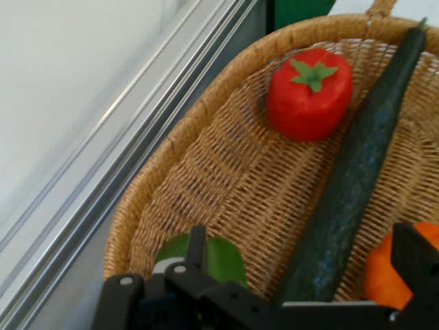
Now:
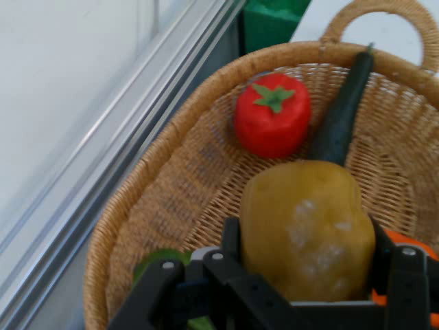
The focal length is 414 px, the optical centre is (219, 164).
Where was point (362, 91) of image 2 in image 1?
[412, 71]
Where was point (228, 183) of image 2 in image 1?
[255, 166]
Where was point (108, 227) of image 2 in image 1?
[130, 208]
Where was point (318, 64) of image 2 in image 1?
[362, 40]
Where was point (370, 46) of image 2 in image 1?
[423, 21]
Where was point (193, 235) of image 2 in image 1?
[217, 220]
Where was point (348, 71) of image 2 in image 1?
[394, 48]
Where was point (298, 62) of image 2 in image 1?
[340, 37]
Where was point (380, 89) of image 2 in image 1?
[428, 69]
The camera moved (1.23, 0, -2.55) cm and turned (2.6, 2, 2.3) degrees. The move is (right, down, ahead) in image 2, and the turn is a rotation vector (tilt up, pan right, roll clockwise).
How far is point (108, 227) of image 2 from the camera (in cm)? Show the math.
In image 1: (130, 208)
Lens distortion: small
Without the rotation = (130, 208) rotated by (-2.6, -2, -2.3) degrees = (116, 231)
Disparity in x = 116 - 108 = 8 px, too small to triangulate
Depth by eye: about 31.3 cm
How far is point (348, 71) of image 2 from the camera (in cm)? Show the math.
In image 1: (394, 48)
Lens distortion: small
Without the rotation = (394, 48) rotated by (-2.6, -2, -2.3) degrees = (371, 63)
Disparity in x = 371 - 348 = 23 px
Pixels from centre = 371 - 219 = 152 px
Depth = (focal length * move right - pixels from centre * move ahead) / disparity = (414 * 1.23 - 152 * (-2.55)) / 23 = (509.22 - (-387.6)) / 23 = 896.82 / 23 = 39.0 cm
